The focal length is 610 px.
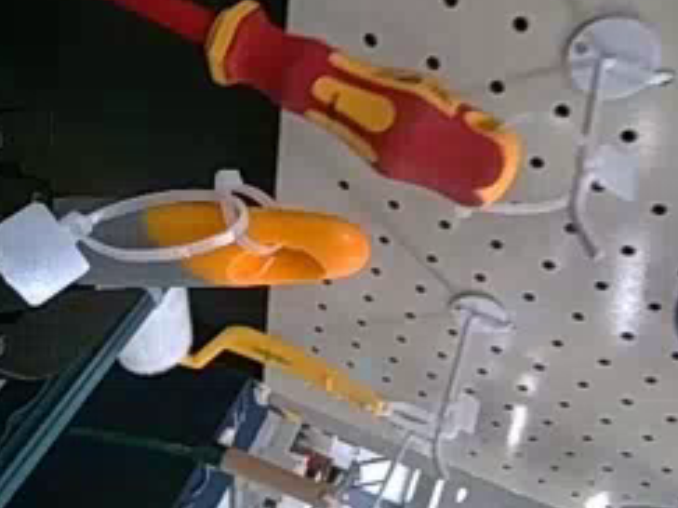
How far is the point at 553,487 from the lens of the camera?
0.470m

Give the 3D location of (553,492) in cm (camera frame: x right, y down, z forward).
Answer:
(17.4, 19.4, 47.8)

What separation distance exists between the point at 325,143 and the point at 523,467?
31.3cm

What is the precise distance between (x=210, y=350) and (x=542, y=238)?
189 mm

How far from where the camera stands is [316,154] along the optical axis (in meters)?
0.318

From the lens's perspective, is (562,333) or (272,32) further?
(562,333)

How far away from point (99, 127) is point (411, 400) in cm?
29.0

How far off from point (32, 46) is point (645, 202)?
34.9 cm

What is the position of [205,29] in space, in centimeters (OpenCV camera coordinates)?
(-4.0, -6.9, 18.7)

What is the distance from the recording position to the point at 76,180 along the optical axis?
45.4 centimetres

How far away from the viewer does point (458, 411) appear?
0.314m

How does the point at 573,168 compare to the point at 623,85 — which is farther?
the point at 573,168

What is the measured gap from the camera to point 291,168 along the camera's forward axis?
33.2cm

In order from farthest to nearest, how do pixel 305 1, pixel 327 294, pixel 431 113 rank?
pixel 327 294 → pixel 305 1 → pixel 431 113

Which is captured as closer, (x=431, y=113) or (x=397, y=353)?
(x=431, y=113)

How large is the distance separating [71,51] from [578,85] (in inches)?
11.13

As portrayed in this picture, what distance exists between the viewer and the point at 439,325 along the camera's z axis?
1.237 ft

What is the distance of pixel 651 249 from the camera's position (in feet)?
0.898

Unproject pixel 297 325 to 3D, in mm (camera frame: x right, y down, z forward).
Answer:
(-29, 51, 441)

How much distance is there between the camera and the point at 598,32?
214 mm

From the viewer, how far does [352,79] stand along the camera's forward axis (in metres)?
0.179

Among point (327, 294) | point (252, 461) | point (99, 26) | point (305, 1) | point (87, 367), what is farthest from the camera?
point (252, 461)

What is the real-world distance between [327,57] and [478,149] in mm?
53
